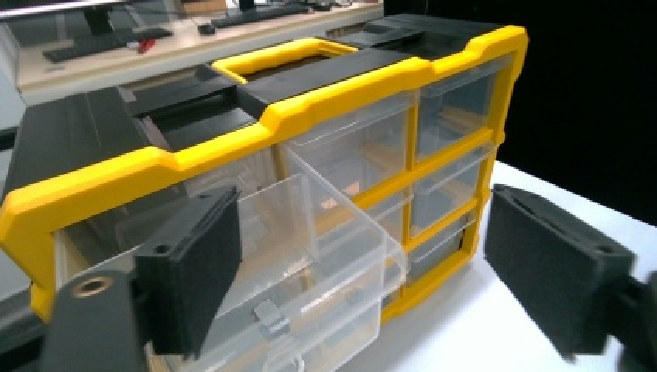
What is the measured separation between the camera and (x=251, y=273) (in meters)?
0.187

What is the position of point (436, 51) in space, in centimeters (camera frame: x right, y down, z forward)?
(9.1, -11.4, 28.5)

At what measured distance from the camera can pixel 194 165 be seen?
171mm

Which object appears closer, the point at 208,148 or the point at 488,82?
the point at 208,148

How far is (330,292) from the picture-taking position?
0.117 m

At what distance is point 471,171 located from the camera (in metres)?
0.378

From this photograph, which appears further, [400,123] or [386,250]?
[400,123]

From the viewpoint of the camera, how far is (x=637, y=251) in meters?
0.468

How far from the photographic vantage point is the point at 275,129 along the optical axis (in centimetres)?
19.0

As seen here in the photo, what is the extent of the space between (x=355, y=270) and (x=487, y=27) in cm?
29.3

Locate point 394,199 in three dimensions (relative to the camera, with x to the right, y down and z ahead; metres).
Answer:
(0.058, 0.012, 0.300)

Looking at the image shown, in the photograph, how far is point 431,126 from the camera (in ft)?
0.978

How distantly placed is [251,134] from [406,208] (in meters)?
0.192

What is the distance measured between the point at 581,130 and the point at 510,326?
2.783 ft

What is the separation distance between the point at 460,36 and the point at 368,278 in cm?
25.4

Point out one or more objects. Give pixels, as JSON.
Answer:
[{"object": "clear plastic drawer", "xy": [310, 256]}]

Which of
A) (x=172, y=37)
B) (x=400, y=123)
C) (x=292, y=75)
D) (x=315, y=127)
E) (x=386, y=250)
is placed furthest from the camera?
(x=172, y=37)

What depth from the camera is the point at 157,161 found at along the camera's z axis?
0.527 ft
